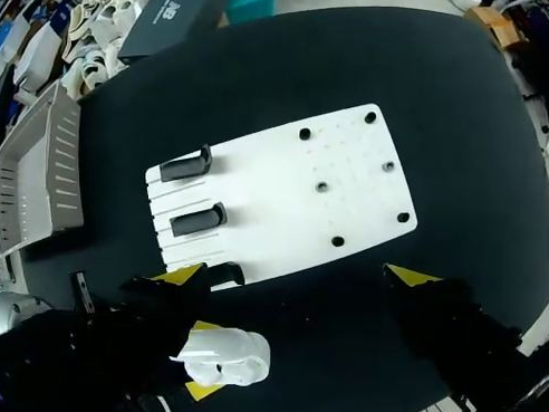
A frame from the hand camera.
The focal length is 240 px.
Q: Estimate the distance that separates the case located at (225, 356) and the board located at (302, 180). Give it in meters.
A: 0.190 m
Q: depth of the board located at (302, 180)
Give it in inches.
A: 9.9 in
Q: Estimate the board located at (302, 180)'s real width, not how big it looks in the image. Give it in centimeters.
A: 16.0 cm
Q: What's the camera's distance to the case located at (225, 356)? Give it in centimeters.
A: 8.7 cm
